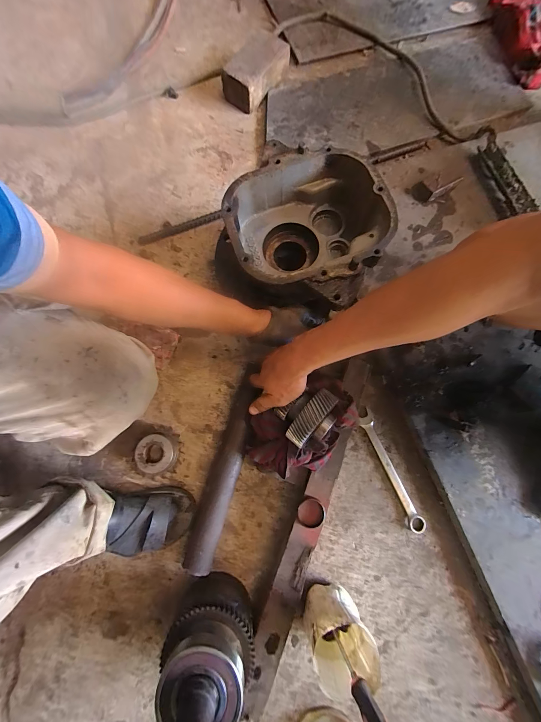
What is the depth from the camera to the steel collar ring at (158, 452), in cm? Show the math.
Opposite edges: (133, 454), (177, 454)
Physical size across the view ≈ 8.7 cm
Apparent size = 177 - 133 = 44 px
Focal length ≈ 270 px
Distance = focal length * physical size / apparent size = 270 * 8.7 / 44 = 53.4 cm
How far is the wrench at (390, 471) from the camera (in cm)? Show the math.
Opposite edges: (359, 408), (422, 534)
Physical size across the view ≈ 28.3 cm
Apparent size = sqrt((422 - 359)^2 + (534 - 408)^2) = 141 px
Distance = focal length * physical size / apparent size = 270 * 28.3 / 141 = 54.2 cm
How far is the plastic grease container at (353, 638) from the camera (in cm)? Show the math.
Opposite edges: (315, 583), (345, 701)
Physical size across the view ≈ 19.6 cm
Apparent size = sqrt((345 - 315)^2 + (701 - 583)^2) = 122 px
Distance = focal length * physical size / apparent size = 270 * 19.6 / 122 = 43.4 cm
